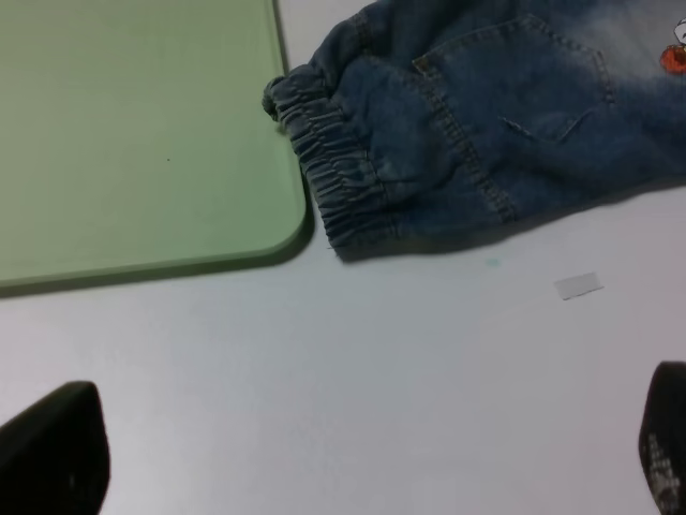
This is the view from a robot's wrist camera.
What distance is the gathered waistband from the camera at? 15.6 inches
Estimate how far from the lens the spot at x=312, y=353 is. 14.7 inches
